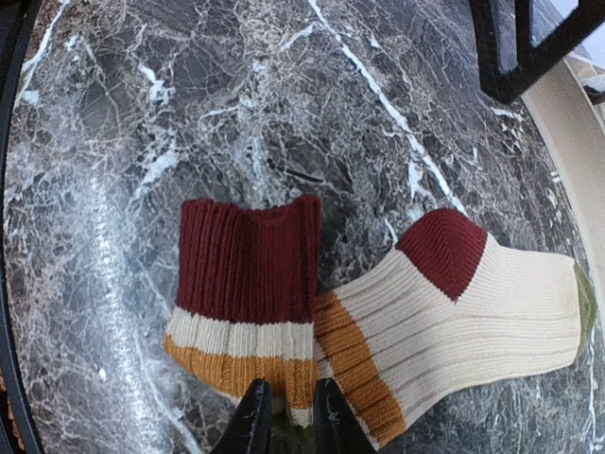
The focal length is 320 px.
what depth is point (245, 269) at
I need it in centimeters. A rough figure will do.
11 centimeters
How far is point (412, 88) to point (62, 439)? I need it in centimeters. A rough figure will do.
26 centimeters
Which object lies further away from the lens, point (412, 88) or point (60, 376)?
point (412, 88)
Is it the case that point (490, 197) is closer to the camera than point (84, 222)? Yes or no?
no
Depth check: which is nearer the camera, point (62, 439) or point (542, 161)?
point (62, 439)
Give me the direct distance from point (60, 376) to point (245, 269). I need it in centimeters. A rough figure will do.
9 centimeters
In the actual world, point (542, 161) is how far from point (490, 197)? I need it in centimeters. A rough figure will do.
8 centimeters
